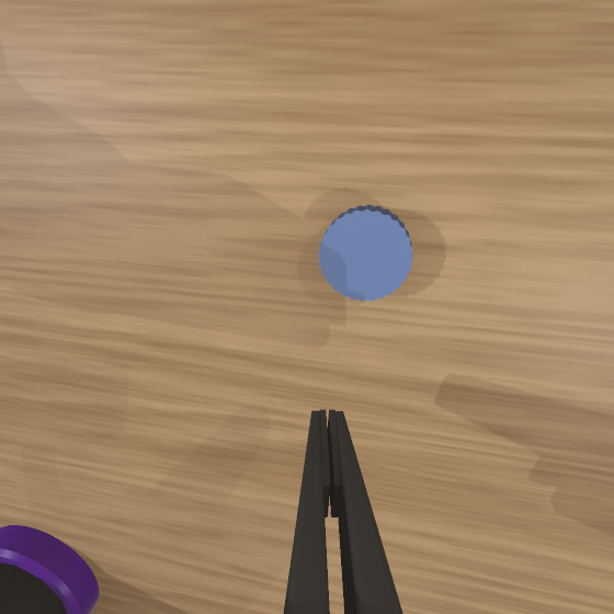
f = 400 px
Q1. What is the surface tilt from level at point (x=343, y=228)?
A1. approximately 0°

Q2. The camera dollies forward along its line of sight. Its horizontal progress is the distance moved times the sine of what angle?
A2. approximately 24°

